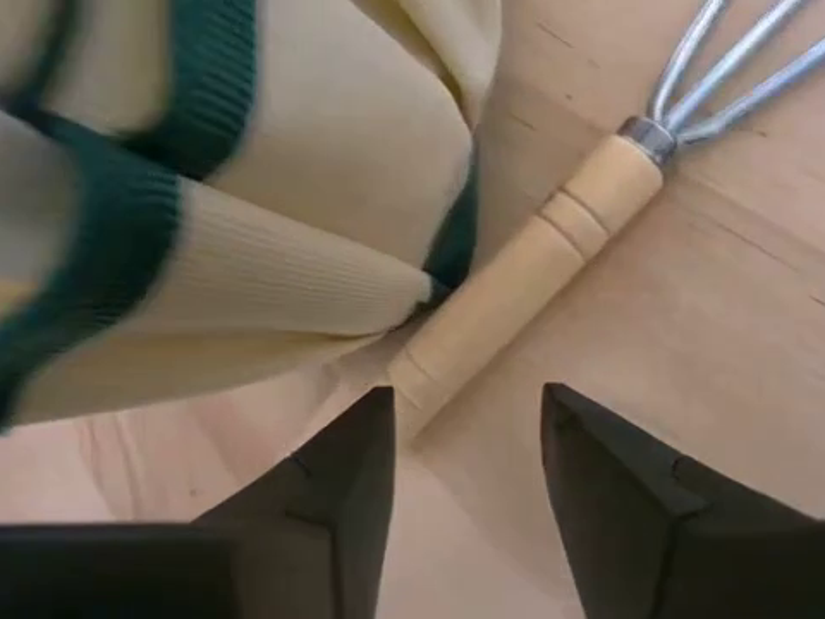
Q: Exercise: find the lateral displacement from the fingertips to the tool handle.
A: right 0.008 m
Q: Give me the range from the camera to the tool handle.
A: 0.122 m
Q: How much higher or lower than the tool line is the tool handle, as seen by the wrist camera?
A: up 0.016 m
